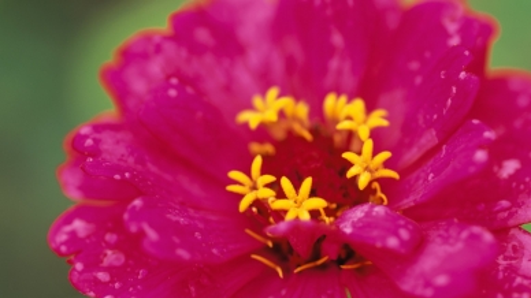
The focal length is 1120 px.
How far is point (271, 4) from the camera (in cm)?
14.2
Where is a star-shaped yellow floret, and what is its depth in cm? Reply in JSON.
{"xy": [368, 166], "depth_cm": 12.5}
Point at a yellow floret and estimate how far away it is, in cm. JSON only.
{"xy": [252, 185], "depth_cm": 12.7}
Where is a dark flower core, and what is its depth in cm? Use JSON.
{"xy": [309, 177], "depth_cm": 12.6}
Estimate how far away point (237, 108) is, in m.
0.138
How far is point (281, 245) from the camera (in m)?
0.125
